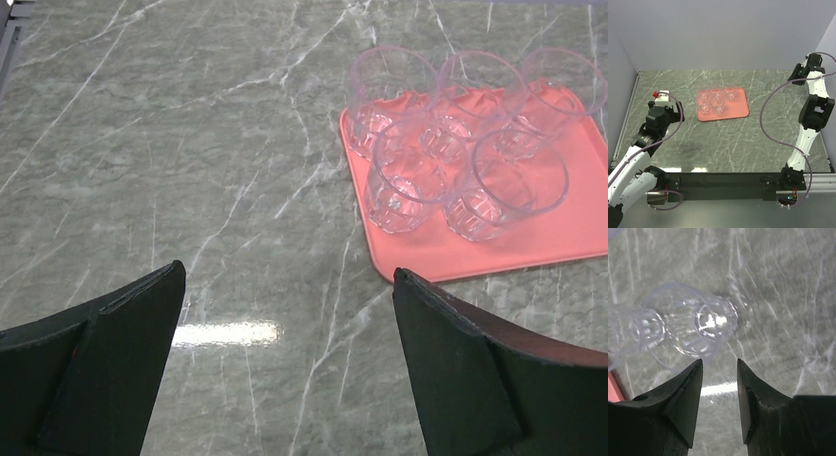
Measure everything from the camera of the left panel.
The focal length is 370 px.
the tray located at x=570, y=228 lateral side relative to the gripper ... right
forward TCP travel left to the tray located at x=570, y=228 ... 18 cm
